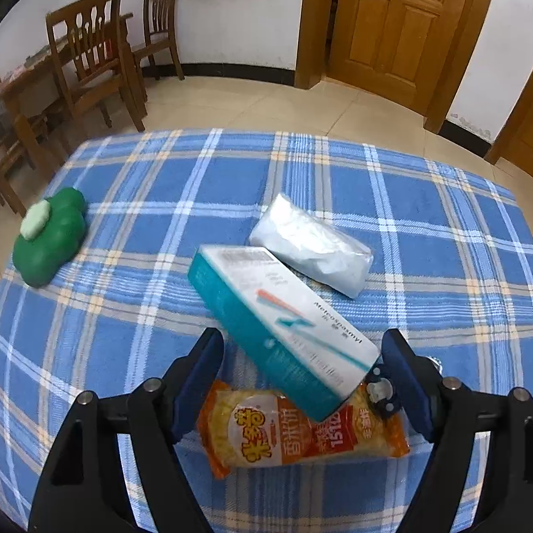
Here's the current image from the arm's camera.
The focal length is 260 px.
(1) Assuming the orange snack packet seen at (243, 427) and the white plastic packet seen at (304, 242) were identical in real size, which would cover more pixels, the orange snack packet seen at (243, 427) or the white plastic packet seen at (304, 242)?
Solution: the orange snack packet
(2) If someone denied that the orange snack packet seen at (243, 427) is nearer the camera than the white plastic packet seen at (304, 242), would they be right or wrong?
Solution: wrong
